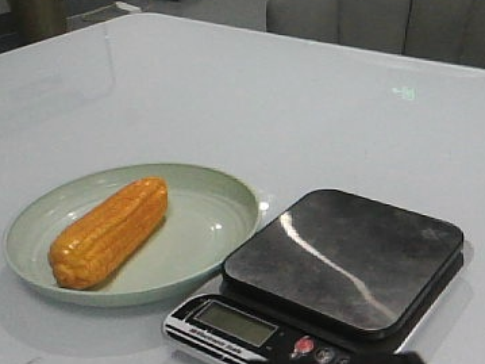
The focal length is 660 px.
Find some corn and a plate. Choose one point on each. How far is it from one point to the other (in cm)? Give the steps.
Corn: pixel (97, 242), depth ~ 48.4 cm
Plate: pixel (211, 215), depth ~ 57.5 cm
Difference across the image ~ 7.1 cm
Depth difference = 57.5 - 48.4 = 9.1 cm
Total distance = sqrt(difference across the image**2 + depth difference**2) = sqrt(7.1**2 + 9.1**2) = 11.5 cm
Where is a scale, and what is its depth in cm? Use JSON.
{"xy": [338, 280], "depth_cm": 44.2}
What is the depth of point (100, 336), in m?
0.459
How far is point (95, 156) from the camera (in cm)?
69.7
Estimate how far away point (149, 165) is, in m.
0.614
